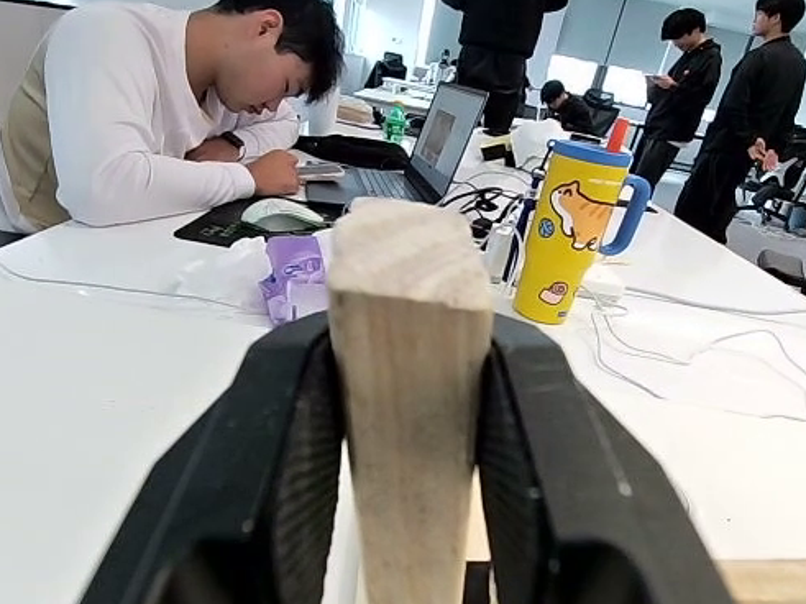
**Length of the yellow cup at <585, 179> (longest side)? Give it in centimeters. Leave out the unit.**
21.1

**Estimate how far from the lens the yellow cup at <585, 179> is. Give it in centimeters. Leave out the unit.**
54.6

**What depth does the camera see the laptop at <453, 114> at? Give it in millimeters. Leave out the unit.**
1007

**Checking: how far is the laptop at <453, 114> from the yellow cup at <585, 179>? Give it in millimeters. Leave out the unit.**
526

